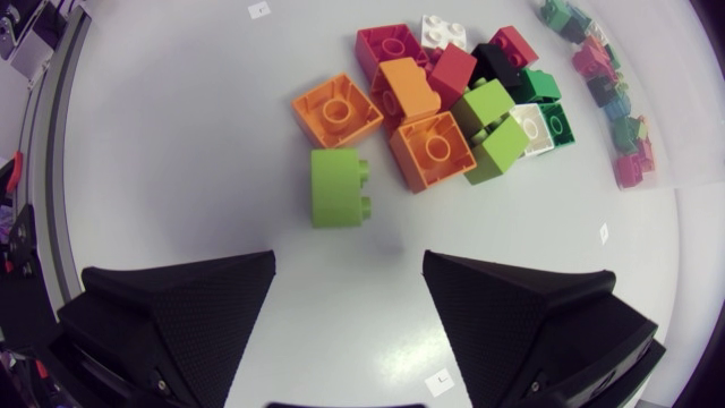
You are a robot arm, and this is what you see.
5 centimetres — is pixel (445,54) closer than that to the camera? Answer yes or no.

no

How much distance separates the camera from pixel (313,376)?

11.3 centimetres

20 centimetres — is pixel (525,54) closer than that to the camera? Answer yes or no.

yes

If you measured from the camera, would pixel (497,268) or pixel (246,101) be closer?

pixel (497,268)

